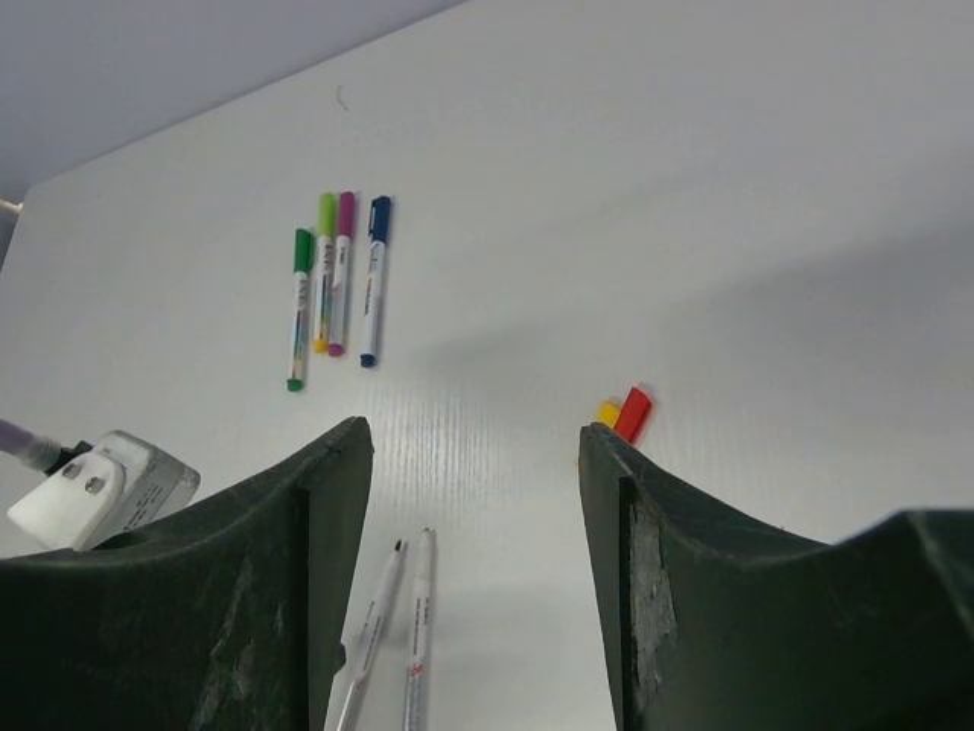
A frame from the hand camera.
Were the photo printed and hung upside down on a wall, which of the thin white pen seen at <423, 597> or the blue cap seen at <381, 213> would be seen nearer the ceiling?
[A] the blue cap [B] the thin white pen

B

Discarding the one that sits higher in the picture, which of the purple-capped pen seen at <346, 201> or the thin white pen seen at <423, 597> is kept?
[A] the thin white pen [B] the purple-capped pen

A

A person stands in front of the camera, facing it. Which of their hands, right or left, is nearer to the green-capped pen seen at <302, 236>?
[A] right [B] left

A

Would pushing the blue cap seen at <381, 213> toward the gripper mean moving it rightward in the camera's view?
[A] no [B] yes

B

